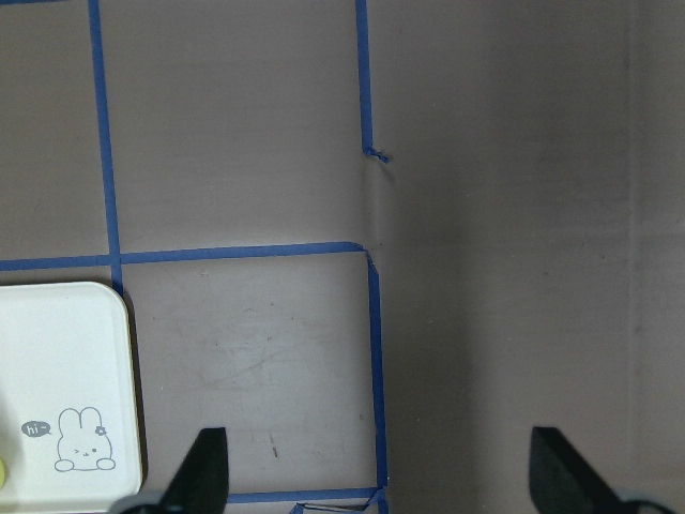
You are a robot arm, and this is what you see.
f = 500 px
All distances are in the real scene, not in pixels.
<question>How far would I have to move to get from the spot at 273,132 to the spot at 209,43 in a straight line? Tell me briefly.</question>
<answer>Approximately 0.097 m.</answer>
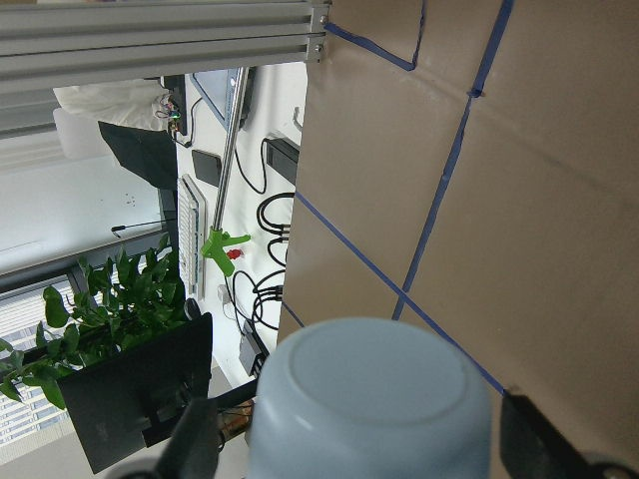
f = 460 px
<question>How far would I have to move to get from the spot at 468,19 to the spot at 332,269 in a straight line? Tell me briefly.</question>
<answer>Approximately 0.385 m.</answer>
